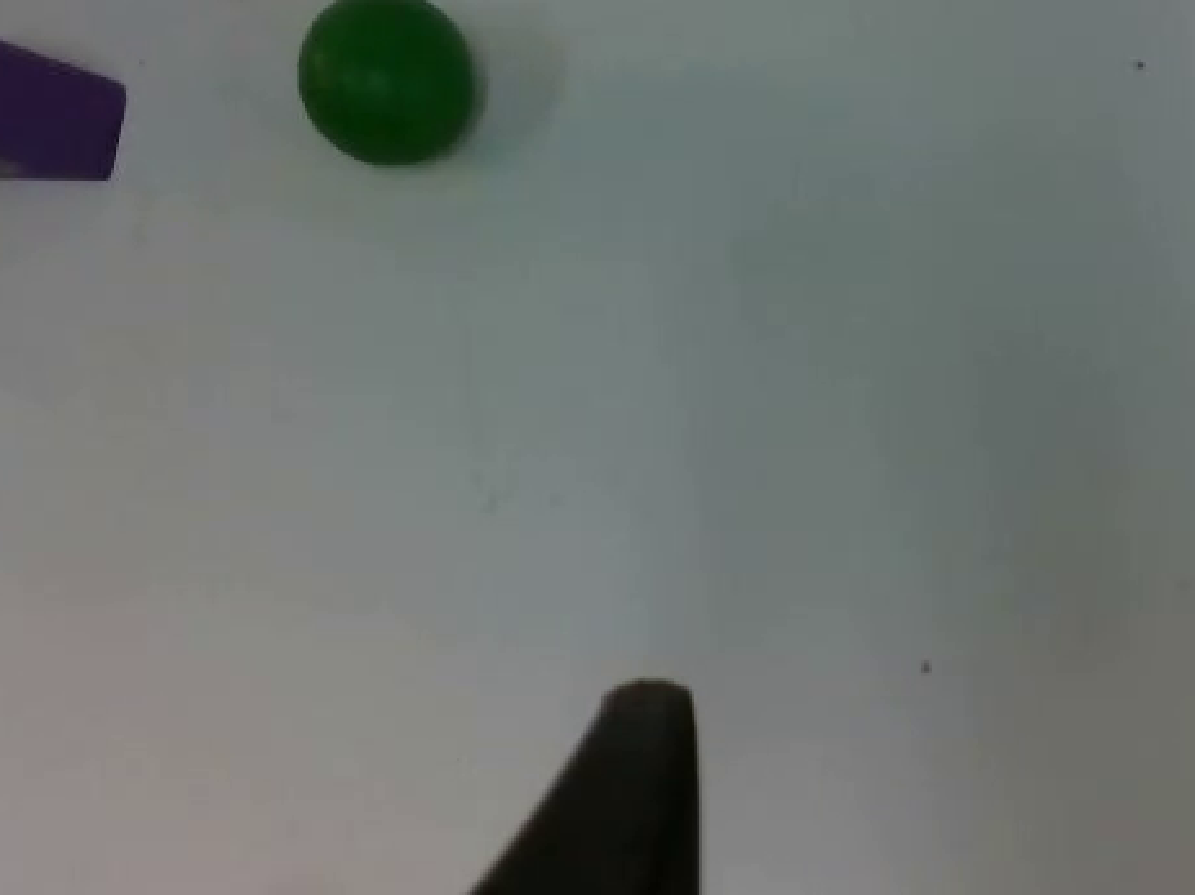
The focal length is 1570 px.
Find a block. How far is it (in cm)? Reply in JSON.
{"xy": [32, 109], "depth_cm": 41.4}
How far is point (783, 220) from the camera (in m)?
0.41
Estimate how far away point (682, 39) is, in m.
0.43
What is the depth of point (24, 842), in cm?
36.9
